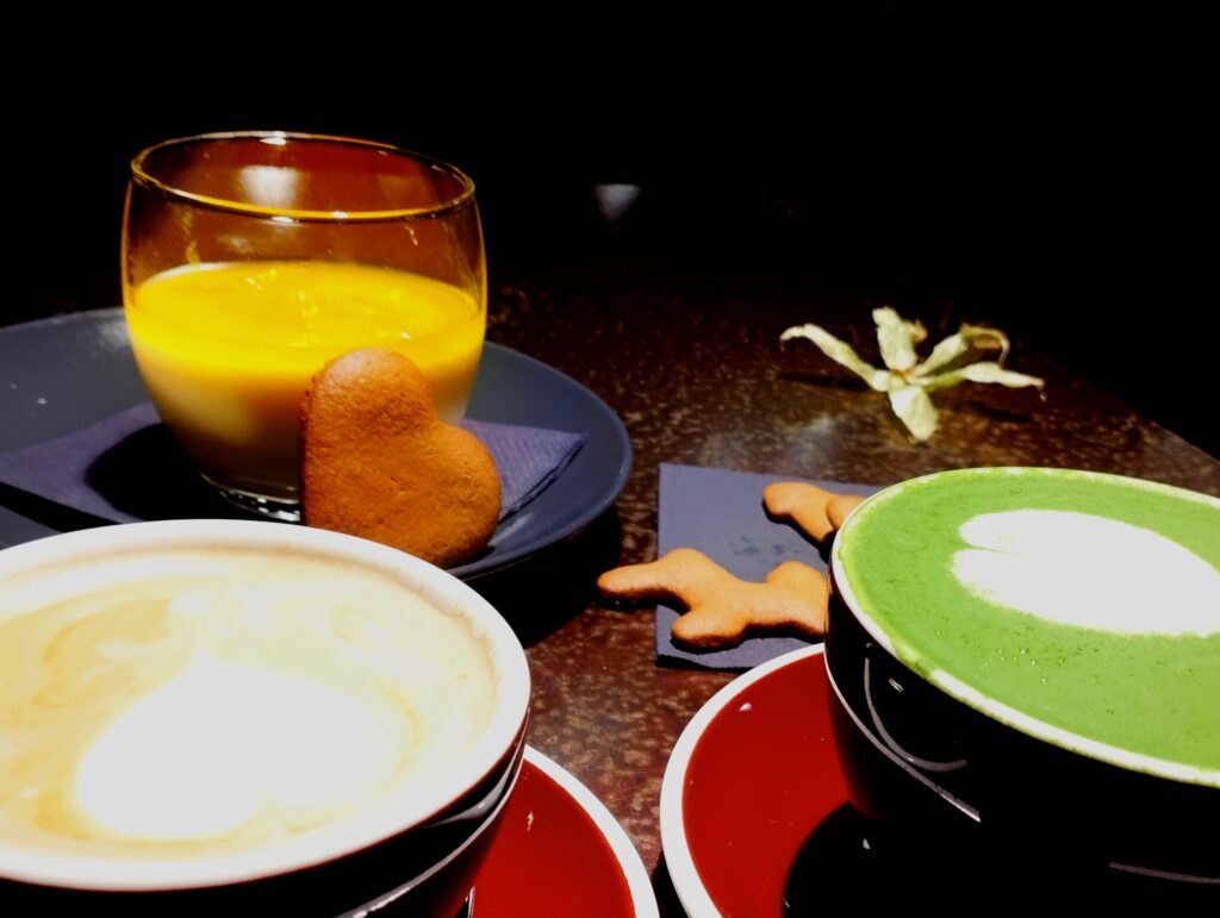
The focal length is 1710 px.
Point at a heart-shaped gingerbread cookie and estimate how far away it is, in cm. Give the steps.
Location: (392, 462)
Edge pixels: (313, 376), (477, 550)
Span in pixels = √((477 − 313)² + (550 − 376)²) = 239 px
Physical span ≈ 5.4 cm
Depth = focal length × physical span / span in pixels = 1710 × 5.4 / 239 = 38.6 cm
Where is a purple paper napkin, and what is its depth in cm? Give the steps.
Location: (729, 545)
Edge pixels: (720, 667), (734, 472)
Span in pixels = √((734 − 720)² + (667 − 472)²) = 196 px
Physical span ≈ 5.1 cm
Depth = focal length × physical span / span in pixels = 1710 × 5.1 / 196 = 44.5 cm
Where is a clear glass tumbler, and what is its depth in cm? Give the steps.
Location: (291, 287)
Edge pixels: (141, 367), (473, 192)
Span in pixels = √((473 − 141)² + (367 − 192)²) = 375 px
Physical span ≈ 9.5 cm
Depth = focal length × physical span / span in pixels = 1710 × 9.5 / 375 = 43.3 cm
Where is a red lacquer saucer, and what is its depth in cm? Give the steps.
Location: (561, 855)
Edge pixels: (505, 816), (654, 916)
Span in pixels = √((654 − 505)² + (916 − 816)²) = 179 px
Physical span ≈ 3.2 cm
Depth = focal length × physical span / span in pixels = 1710 × 3.2 / 179 = 30.6 cm
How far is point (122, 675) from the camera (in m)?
0.281
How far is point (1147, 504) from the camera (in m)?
0.333
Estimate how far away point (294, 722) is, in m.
0.277
